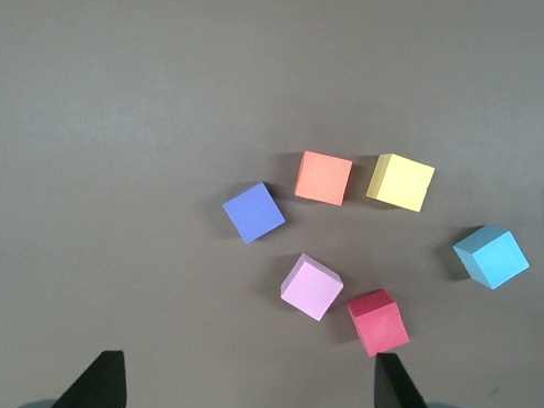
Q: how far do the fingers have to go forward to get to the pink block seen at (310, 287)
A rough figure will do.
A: Looks like 40 cm.
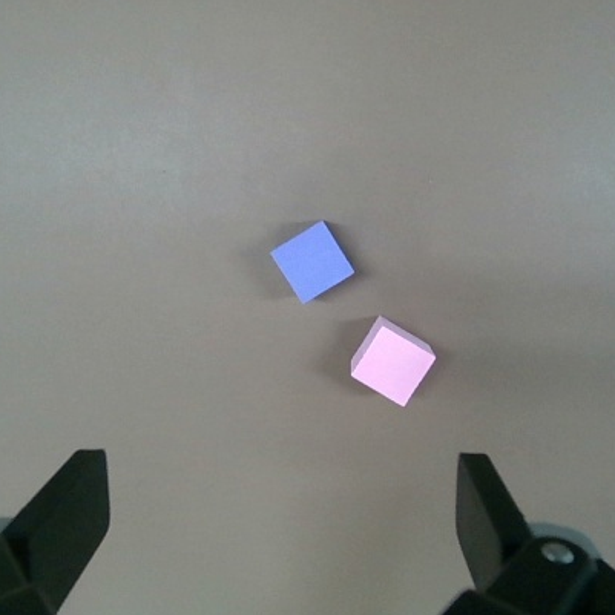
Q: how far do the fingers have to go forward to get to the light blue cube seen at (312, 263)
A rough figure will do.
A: Looks like 42 cm.
